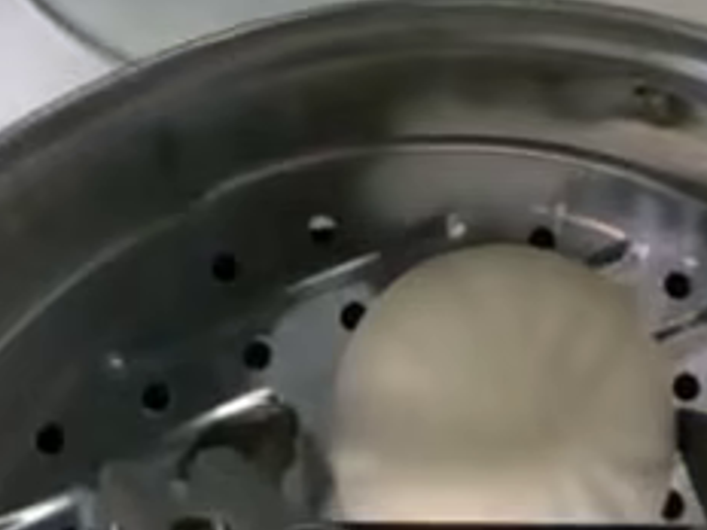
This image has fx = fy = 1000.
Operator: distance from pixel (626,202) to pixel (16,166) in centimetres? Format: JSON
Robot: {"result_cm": 14.2}
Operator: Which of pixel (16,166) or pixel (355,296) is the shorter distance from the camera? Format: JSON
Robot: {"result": "pixel (16,166)"}
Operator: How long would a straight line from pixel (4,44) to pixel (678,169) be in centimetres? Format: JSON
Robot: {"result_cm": 28.6}
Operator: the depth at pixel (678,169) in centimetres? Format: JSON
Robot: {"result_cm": 24.0}
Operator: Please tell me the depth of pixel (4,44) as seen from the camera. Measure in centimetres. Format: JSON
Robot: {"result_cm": 41.0}
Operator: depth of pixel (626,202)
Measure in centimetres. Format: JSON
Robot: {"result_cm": 24.5}
